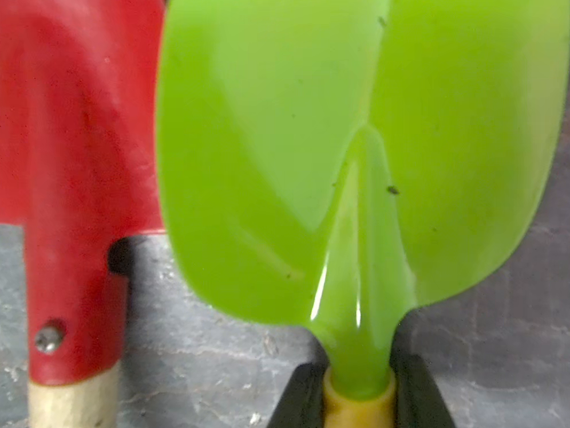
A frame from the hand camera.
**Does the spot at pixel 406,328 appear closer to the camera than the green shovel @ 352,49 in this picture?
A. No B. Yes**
A

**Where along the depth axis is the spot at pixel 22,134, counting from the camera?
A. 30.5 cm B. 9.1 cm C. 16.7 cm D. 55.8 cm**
B

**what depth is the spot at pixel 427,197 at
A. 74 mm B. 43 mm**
A

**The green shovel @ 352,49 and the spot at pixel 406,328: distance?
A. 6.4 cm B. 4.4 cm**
A

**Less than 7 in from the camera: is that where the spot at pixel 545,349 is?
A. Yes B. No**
A

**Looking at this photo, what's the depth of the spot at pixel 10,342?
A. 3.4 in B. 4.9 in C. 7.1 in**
B

